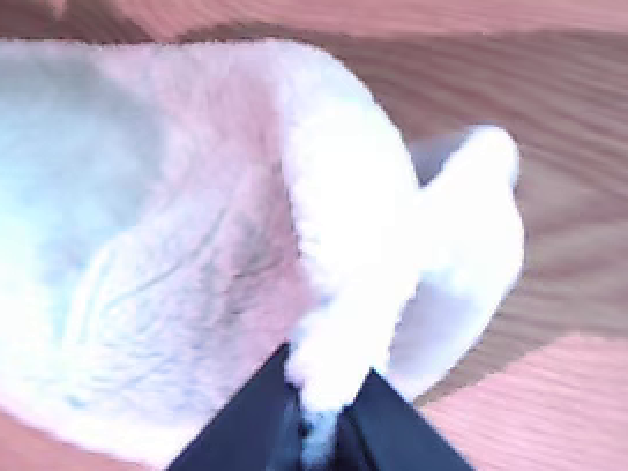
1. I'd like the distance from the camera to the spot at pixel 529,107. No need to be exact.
31 cm.
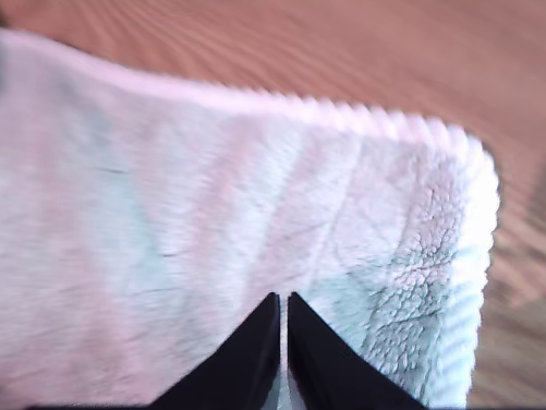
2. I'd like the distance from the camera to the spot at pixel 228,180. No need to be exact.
18 cm.
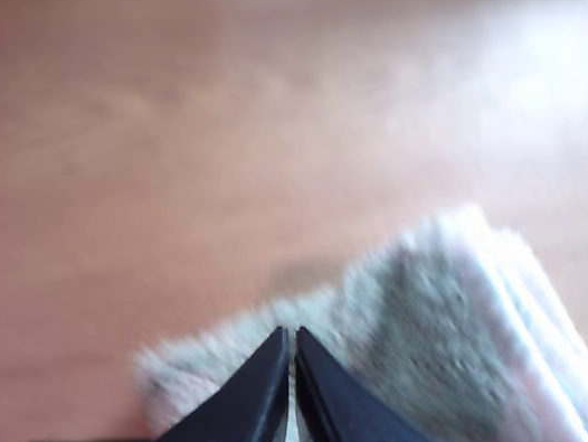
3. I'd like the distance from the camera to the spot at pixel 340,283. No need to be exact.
21 cm.
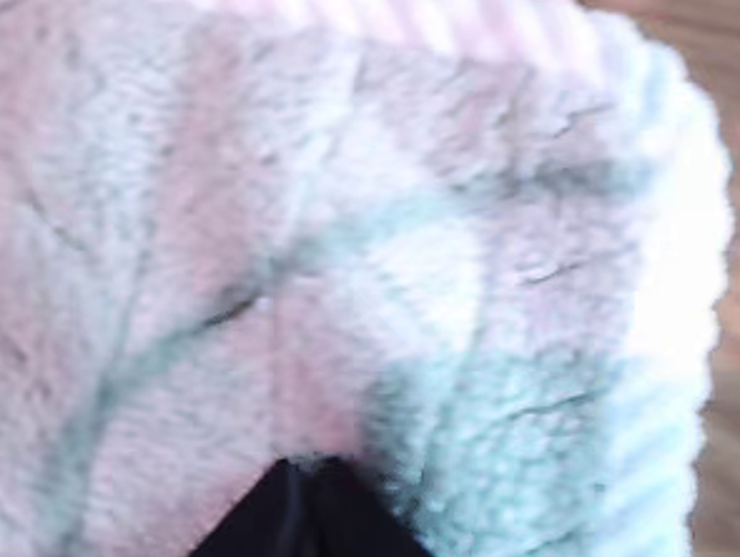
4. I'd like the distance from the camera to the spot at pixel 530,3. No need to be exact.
13 cm.
